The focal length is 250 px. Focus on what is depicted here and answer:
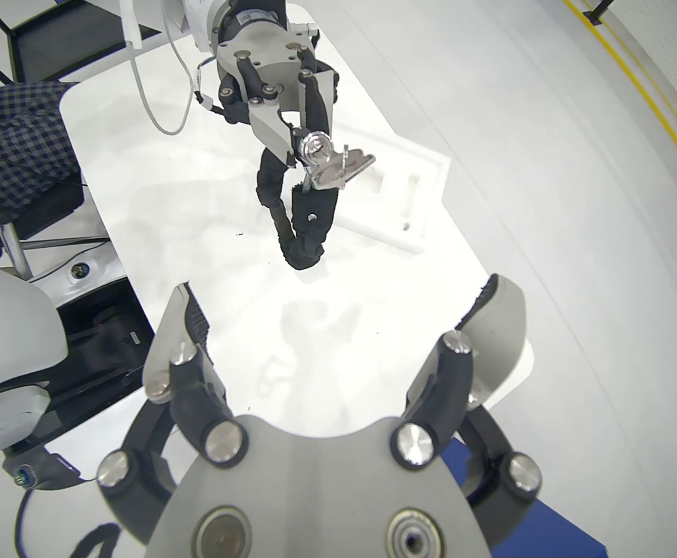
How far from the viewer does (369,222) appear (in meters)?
0.47

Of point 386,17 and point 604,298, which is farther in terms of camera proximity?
point 386,17

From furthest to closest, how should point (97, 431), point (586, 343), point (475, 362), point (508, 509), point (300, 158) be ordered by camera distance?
1. point (586, 343)
2. point (97, 431)
3. point (300, 158)
4. point (475, 362)
5. point (508, 509)

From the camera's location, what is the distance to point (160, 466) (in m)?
0.07

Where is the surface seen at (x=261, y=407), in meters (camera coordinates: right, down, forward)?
(-0.124, 0.242, 0.429)

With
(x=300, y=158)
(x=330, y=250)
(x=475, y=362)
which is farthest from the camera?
(x=330, y=250)

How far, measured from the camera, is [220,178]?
48.5 cm

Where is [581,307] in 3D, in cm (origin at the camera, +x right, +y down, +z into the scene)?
(124.8, 20.2, 117.9)

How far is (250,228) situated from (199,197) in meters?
0.11

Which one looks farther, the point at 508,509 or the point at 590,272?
the point at 590,272

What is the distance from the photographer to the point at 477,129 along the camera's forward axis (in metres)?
1.30

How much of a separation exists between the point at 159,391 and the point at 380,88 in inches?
62.32

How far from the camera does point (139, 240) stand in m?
0.45

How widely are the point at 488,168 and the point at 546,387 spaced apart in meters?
1.10

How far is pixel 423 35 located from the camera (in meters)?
1.37

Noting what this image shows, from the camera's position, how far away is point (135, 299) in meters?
0.70

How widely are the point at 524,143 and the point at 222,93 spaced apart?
1699 millimetres

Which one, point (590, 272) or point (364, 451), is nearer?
point (364, 451)

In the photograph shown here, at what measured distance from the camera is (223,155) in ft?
1.62

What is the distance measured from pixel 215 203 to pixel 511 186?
4.668ft

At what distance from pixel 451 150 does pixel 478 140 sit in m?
0.18

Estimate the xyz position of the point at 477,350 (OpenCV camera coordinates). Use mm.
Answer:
(47, 27, 80)

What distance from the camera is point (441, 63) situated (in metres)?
1.35
